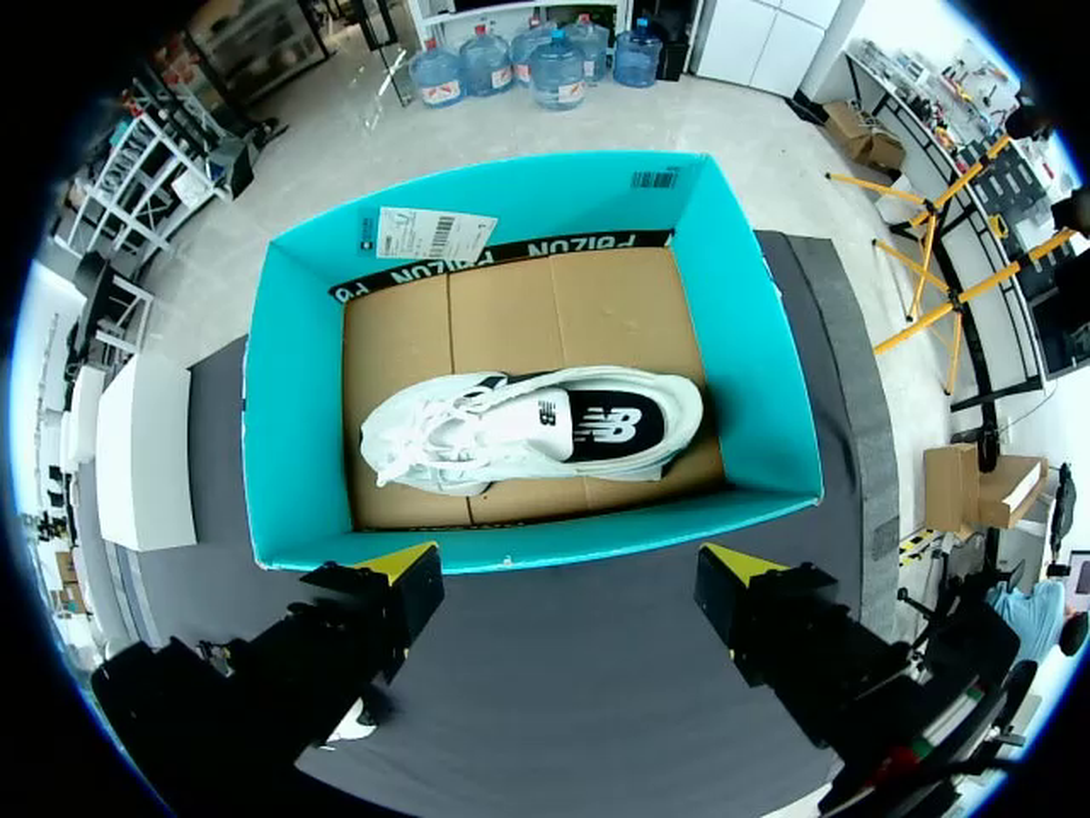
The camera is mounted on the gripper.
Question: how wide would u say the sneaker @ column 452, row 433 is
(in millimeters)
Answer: 73

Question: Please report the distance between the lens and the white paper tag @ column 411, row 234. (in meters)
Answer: 0.278

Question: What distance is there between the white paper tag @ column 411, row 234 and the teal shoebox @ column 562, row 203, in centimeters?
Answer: 14.3

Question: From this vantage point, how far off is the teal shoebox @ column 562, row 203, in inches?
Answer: 11.0

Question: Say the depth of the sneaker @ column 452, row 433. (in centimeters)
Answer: 25.5

